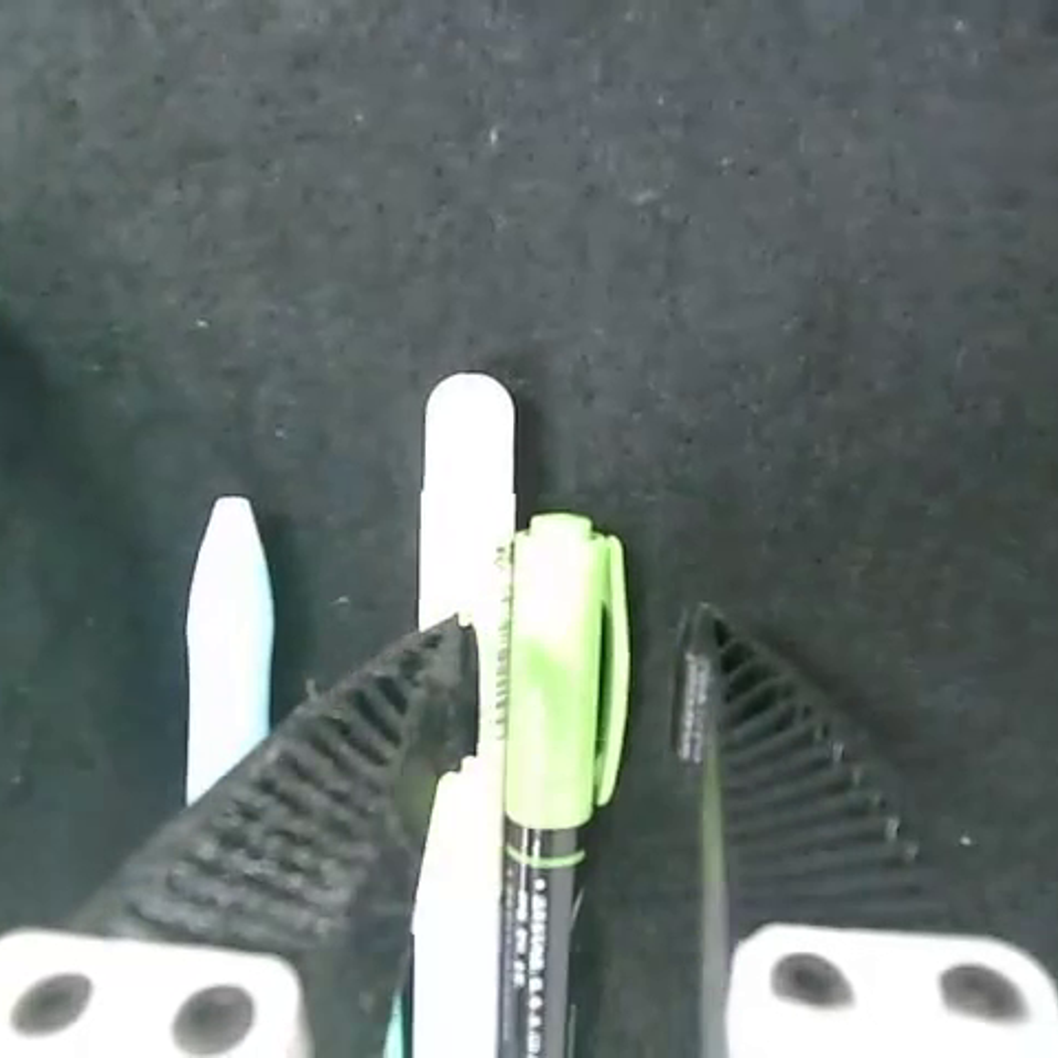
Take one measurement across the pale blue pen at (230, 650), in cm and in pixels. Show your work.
True span ≈ 1.1 cm
Endpoints: (188, 650), (272, 650)
Span in pixels = 272 - 188 = 84 px
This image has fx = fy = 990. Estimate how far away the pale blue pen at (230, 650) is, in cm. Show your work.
Depth = focal length * true span / span in pixels = 990 * 1.1 / 84 = 13.0 cm
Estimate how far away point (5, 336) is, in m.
0.142
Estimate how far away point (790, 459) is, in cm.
13.4
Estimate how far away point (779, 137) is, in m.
0.128
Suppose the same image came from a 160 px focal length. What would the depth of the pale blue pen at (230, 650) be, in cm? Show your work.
Depth = focal length * true span / span in pixels = 160 * 1.1 / 84 = 2.1 cm
